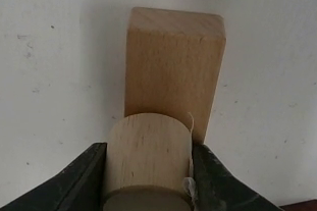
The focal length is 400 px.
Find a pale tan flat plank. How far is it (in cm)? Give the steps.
Position in the image: (174, 57)
Opposite edges: (161, 113), (181, 11)
Size in pixels = √((181 - 161)² + (113 - 11)²) = 104 px
Physical size ≈ 3.5 cm
Distance = focal length × physical size / size in pixels = 400 × 3.5 / 104 = 13.5 cm
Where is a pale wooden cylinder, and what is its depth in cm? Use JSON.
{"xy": [147, 200], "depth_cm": 12.2}
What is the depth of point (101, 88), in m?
0.149
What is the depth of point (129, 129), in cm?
13.1
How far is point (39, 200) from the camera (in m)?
0.091
